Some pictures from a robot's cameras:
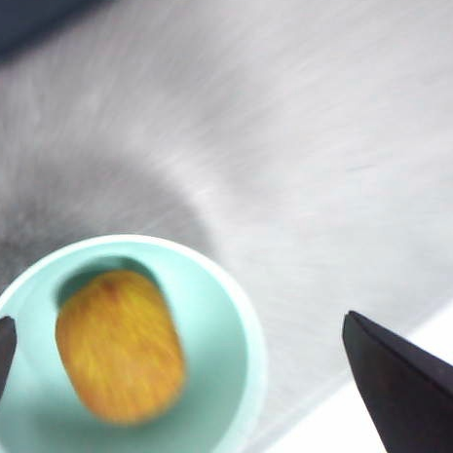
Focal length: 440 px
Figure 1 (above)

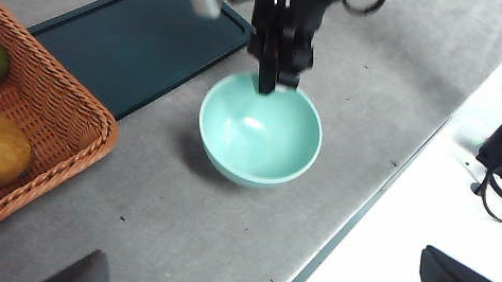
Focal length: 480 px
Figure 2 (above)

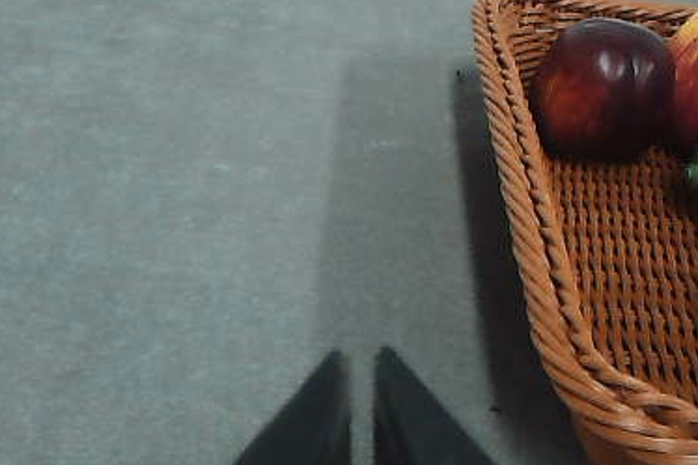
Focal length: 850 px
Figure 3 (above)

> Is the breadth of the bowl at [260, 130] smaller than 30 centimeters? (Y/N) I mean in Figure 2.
Y
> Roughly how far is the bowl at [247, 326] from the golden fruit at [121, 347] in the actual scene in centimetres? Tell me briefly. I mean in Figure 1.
Roughly 6.1 centimeters.
